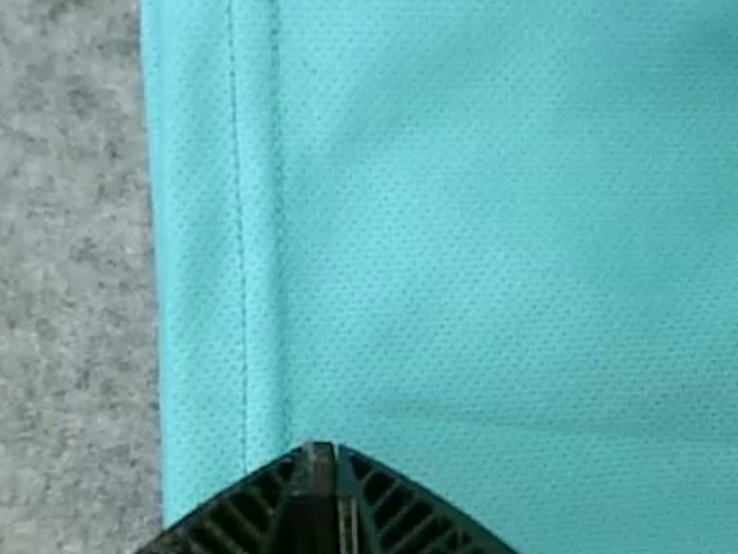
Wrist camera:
The distance from the camera to point x=85, y=52 is 15.9cm.
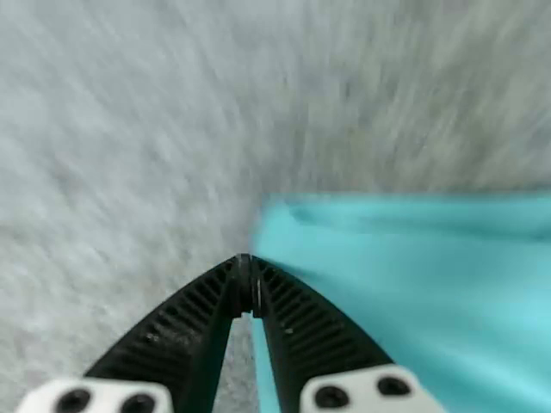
The distance from the camera to point x=61, y=129 is 13.1cm.
